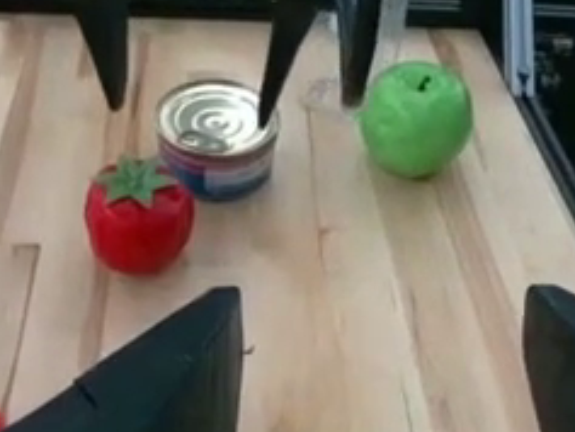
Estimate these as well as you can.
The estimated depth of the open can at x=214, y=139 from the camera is 20.5 inches.
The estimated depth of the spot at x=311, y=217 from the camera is 21.0 inches.
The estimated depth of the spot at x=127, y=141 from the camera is 22.7 inches.
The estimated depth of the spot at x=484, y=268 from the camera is 20.2 inches.
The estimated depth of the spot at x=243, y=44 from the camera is 26.9 inches.
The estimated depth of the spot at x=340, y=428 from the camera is 16.5 inches.
